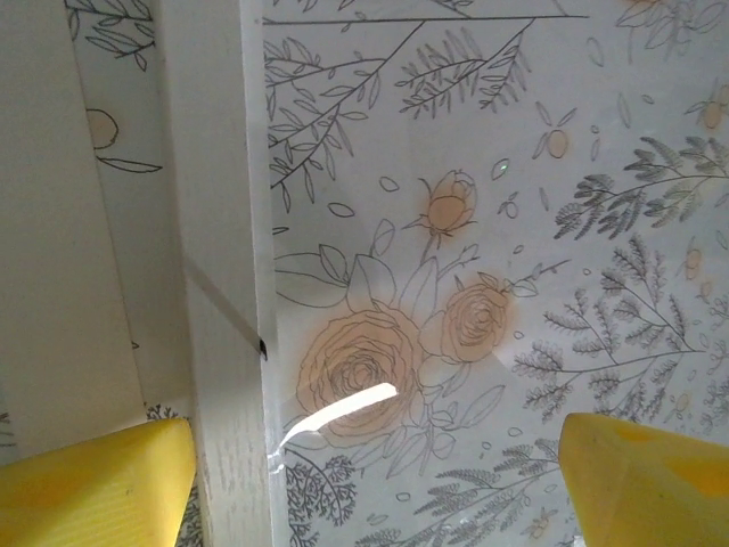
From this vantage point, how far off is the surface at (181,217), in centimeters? Depth: 9.7 centimeters.
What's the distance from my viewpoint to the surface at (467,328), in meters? Close to 0.142 meters.
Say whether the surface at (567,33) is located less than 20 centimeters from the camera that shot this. yes
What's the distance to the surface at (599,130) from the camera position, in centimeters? The surface at (599,130) sits about 15.4 centimeters away.
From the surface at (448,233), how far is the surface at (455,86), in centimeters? Roughly 4.2 centimeters.
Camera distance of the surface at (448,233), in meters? 0.133 meters or so.
